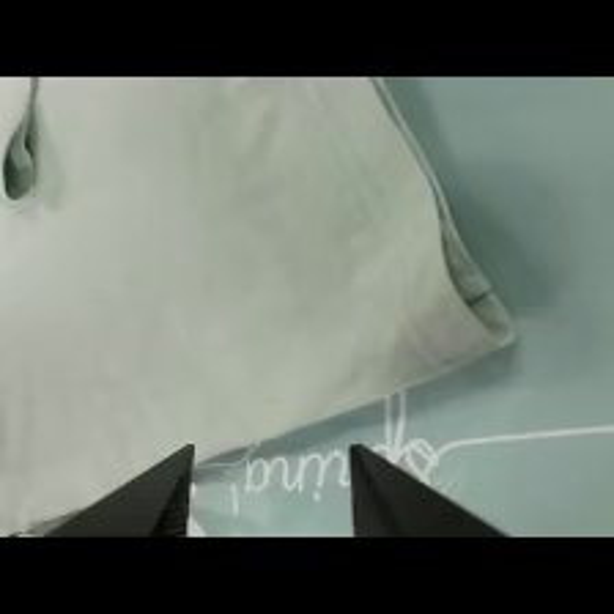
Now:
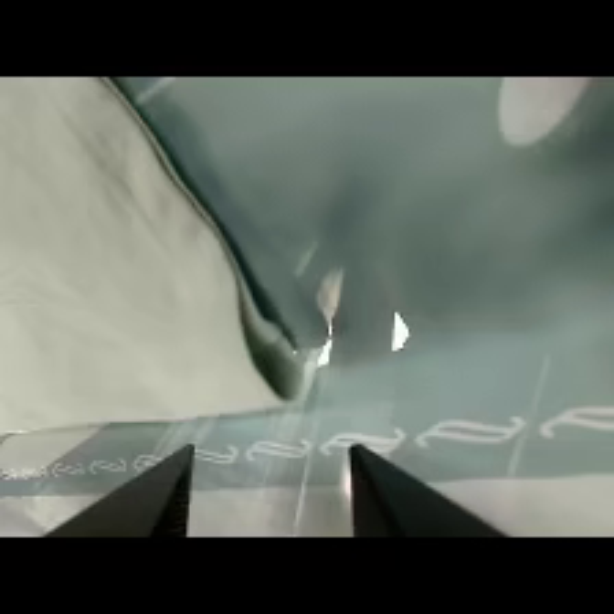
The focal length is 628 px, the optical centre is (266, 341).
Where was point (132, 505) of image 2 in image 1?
on the gripper
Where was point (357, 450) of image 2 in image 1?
on the gripper
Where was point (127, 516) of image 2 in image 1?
on the gripper
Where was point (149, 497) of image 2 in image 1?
on the gripper
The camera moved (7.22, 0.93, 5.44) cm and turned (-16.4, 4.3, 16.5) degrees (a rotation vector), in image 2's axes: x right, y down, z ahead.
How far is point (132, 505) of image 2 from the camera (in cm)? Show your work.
Same point in image 1: it moves with the camera, so can't triangulate
Estimated depth ≈ 14.5 cm
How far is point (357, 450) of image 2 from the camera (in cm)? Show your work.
Same point in image 1: it moves with the camera, so can't triangulate
Estimated depth ≈ 19.0 cm
